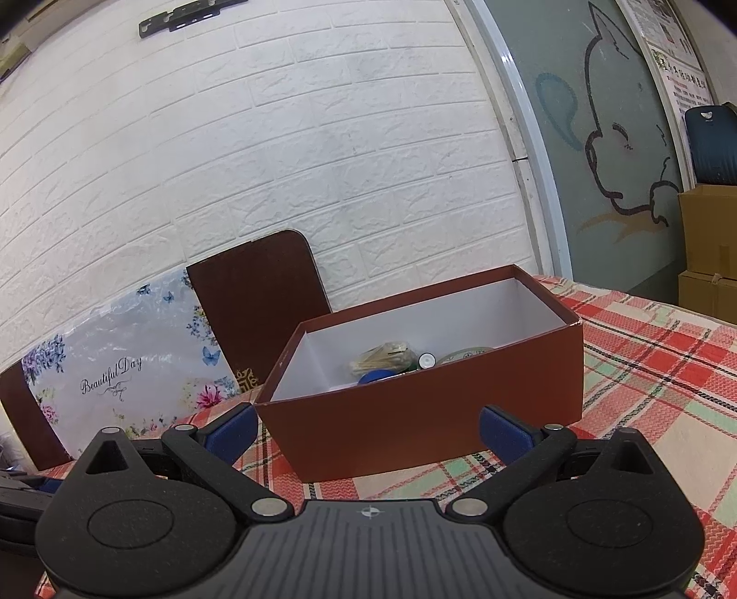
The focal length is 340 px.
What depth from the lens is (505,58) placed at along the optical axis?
0.530 meters

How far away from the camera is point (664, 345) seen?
27.0 cm

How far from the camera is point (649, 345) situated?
0.286m

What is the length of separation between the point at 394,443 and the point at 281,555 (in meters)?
0.235

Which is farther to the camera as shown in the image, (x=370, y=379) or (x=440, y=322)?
(x=440, y=322)

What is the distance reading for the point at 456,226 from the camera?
0.625 m

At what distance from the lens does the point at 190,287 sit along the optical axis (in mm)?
499

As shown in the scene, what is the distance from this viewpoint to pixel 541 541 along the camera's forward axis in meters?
0.043

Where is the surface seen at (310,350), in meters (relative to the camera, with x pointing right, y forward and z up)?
(-0.079, 0.423, -0.032)

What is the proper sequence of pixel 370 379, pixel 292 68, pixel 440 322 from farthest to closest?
pixel 292 68 > pixel 440 322 > pixel 370 379

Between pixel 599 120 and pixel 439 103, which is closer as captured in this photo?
pixel 439 103

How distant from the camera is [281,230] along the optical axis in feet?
1.777

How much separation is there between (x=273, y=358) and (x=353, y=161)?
368mm

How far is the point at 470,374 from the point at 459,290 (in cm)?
17.9

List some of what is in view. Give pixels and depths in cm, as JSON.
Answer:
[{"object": "red box", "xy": [429, 415], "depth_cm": 25.3}]

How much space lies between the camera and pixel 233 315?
52.8 cm

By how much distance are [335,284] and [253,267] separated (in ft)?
0.475

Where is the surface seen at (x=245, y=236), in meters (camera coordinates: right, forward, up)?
(-0.213, 0.528, 0.147)
